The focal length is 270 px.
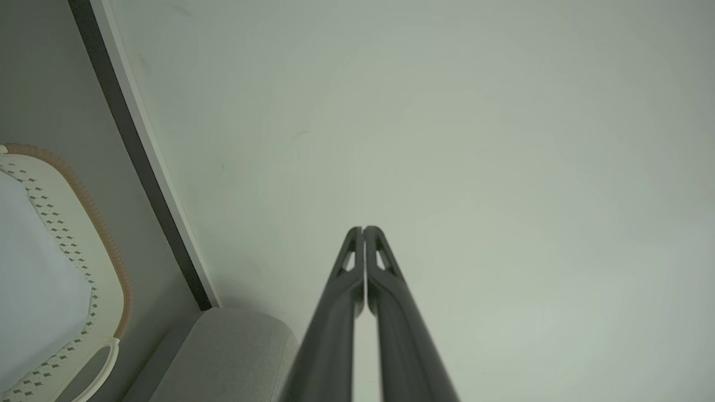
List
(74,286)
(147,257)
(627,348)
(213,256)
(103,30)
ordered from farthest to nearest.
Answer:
(627,348), (213,256), (147,257), (103,30), (74,286)

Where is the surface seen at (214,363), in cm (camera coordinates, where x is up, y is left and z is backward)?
(-32.2, 30.5, -56.5)

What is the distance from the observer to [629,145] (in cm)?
52.7

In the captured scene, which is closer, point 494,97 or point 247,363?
point 494,97

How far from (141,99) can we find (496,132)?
0.70 metres

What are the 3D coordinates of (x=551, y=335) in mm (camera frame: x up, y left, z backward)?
(-405, -632, -867)

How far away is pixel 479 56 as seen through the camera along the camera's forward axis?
1.522 ft

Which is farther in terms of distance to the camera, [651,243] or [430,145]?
[651,243]

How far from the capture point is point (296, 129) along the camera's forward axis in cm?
54.0

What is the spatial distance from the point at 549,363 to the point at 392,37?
116.7 centimetres

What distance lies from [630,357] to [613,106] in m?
0.98

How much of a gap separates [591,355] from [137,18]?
154.4 centimetres

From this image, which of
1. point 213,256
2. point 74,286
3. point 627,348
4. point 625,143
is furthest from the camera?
point 627,348

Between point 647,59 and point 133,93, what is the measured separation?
94.0 centimetres

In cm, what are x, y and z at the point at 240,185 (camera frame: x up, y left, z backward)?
(6.2, 26.5, -61.2)

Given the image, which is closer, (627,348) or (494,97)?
(494,97)

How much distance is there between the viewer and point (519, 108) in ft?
1.66

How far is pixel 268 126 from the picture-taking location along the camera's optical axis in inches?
21.23

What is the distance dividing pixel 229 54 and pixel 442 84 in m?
0.38

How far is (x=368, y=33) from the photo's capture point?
1.481ft

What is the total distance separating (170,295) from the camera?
712mm

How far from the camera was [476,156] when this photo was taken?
0.56 metres

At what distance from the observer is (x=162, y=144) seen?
56.4 centimetres
